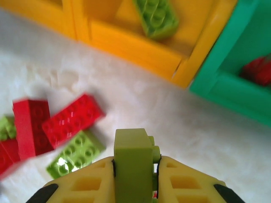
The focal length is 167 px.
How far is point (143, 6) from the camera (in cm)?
16.9
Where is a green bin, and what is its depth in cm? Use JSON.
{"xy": [220, 82], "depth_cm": 13.2}
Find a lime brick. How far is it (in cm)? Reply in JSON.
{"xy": [132, 158], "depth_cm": 8.2}
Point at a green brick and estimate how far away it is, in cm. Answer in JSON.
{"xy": [157, 17], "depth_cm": 16.6}
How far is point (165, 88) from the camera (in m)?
0.184
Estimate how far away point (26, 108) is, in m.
0.175
